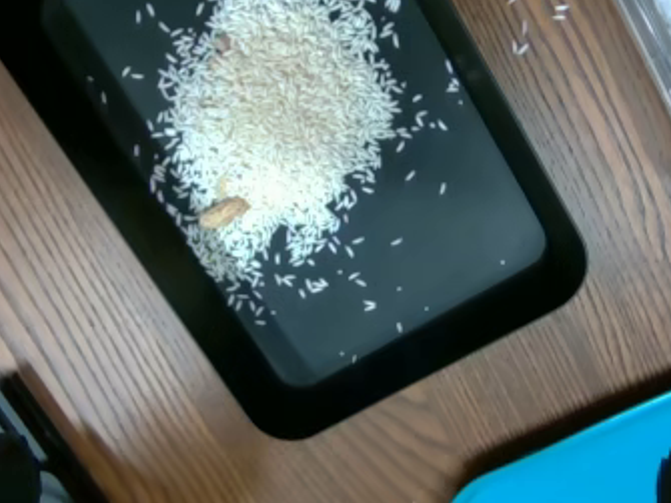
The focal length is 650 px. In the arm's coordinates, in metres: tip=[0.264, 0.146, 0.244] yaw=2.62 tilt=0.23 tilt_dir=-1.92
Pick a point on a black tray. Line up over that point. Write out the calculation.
Black tray: at (483, 269)
Going straight down, the gripper lands at: (369, 197)
Gap right in the picture ≈ 0.062 m
Gap up in the picture ≈ -0.037 m
Picture right, in the arm's axes = (cos(yaw), sin(yaw)) = (cos(2.62), sin(2.62)) = (-0.867, 0.498)
Picture up, in the arm's axes = (-sin(yaw), cos(yaw)) = (-0.498, -0.867)
Move = gap right * picture right + gap up * picture up = 0.062 * (-0.867, 0.498) + (-0.037) * (-0.498, -0.867) = (-0.035, 0.063) m
Goal = tip + move = (0.264, 0.146) + (-0.035, 0.063) = (0.229, 0.209) m
Distance to move = sqrt((-0.035)^2 + 0.063^2) = 0.072 m
Lined up before moving (within 0.02 m)? 0.072 >= 0.02, so no
